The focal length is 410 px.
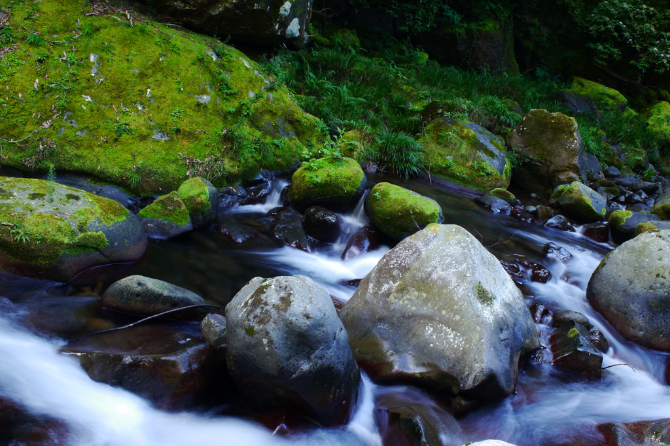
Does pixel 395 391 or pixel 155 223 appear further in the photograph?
pixel 155 223

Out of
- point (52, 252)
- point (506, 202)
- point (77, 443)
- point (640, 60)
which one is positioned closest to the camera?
point (77, 443)

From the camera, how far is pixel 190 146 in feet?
21.3

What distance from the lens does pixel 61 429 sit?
2670 millimetres

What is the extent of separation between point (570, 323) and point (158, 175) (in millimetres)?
5685

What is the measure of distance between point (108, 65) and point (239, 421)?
602 centimetres

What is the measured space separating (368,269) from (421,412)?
99.9 inches

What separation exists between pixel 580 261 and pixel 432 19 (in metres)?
12.0

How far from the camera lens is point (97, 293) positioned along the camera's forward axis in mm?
4051

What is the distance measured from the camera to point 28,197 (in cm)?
433

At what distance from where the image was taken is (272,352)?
2771 mm

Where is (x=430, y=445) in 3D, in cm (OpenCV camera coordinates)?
(66, 154, 283)

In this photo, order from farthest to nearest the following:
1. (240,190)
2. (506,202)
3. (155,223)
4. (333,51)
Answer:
1. (333,51)
2. (506,202)
3. (240,190)
4. (155,223)

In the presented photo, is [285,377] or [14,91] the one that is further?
[14,91]

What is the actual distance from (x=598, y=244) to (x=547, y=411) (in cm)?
488

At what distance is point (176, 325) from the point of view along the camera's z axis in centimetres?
377

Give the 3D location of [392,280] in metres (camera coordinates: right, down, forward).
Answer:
(0.53, 0.53, 3.77)

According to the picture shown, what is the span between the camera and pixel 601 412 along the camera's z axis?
365 cm

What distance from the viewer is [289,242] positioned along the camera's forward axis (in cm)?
573

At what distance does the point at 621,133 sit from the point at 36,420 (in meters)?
16.6

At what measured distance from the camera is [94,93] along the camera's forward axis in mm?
6238

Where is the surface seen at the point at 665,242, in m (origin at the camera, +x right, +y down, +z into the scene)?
(3.66, 0.21, 4.52)
